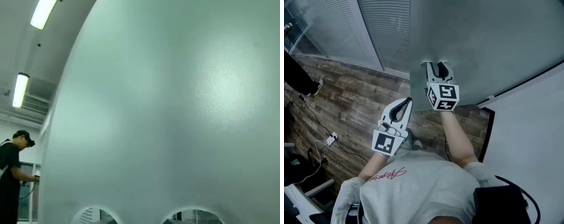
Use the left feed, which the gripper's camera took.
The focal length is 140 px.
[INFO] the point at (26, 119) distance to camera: 3.5 meters
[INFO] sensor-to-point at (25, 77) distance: 2.0 meters
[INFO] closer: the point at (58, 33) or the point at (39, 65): the point at (58, 33)
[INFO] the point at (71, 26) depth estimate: 2.3 meters
